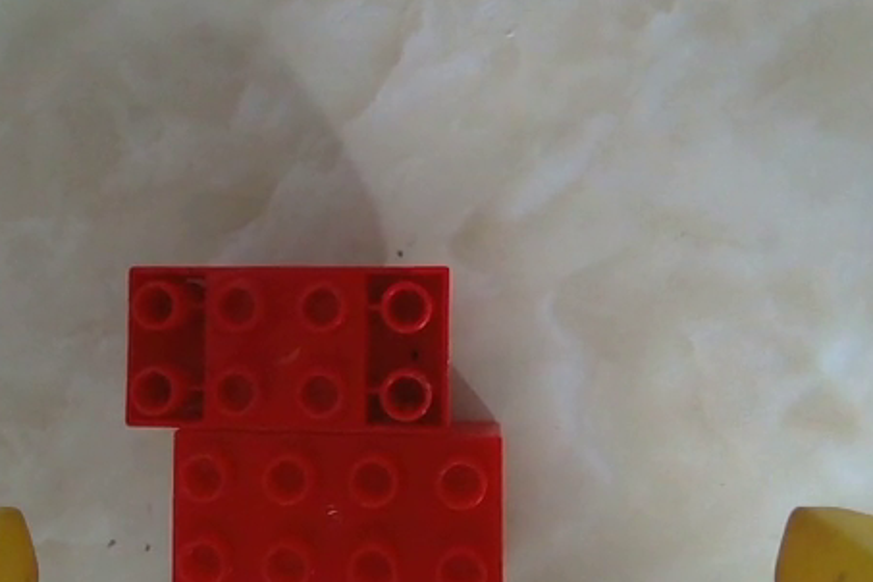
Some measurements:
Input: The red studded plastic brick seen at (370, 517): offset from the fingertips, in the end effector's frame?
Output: left: 0.3in, down: 1.2in, forward: 1.4in
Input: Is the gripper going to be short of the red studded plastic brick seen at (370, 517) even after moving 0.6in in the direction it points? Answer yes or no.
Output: yes
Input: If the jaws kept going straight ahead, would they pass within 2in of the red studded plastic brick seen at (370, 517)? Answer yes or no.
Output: yes
